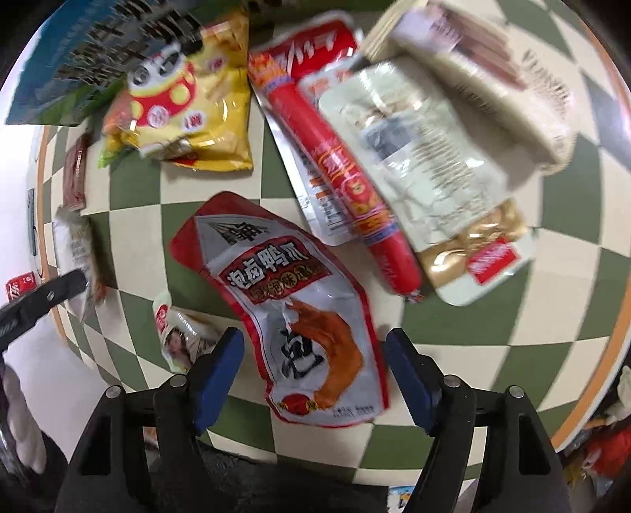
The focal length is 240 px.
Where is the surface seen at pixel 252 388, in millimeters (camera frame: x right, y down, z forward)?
(-48, 91, 158)

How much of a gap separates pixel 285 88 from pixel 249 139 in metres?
0.037

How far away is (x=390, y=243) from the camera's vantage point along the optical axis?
9.9 centimetres

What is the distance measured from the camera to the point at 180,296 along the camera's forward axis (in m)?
0.150

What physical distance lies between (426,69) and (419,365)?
0.430ft

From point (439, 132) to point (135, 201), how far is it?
19.9 cm

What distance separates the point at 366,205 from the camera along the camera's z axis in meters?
0.095

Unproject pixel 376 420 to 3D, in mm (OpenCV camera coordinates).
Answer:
(42, 112, 146)

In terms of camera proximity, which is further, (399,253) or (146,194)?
(146,194)

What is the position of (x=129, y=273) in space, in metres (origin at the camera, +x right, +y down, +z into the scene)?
(-0.158, 0.007, 0.158)

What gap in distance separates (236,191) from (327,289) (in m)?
0.072

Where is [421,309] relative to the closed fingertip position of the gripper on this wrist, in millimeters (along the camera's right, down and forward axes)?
(54, -13, -10)

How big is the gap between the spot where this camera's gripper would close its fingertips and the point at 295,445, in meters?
0.130

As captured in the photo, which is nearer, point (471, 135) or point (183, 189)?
point (471, 135)

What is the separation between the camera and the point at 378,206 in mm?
96

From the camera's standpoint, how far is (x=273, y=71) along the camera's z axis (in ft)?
0.280

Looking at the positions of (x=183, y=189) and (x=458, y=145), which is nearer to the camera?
(x=458, y=145)

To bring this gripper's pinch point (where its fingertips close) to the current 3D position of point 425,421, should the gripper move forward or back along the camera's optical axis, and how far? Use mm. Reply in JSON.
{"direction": "back", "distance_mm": 74}

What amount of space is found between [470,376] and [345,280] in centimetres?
10.6

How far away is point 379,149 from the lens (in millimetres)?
94

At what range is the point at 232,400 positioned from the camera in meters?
0.168

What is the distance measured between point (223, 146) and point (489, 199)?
0.435 ft

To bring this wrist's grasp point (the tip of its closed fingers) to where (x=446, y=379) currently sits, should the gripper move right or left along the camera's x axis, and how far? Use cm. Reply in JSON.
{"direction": "right", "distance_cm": 3.9}

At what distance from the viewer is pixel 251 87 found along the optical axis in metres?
0.098

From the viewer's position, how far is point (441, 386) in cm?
6.0
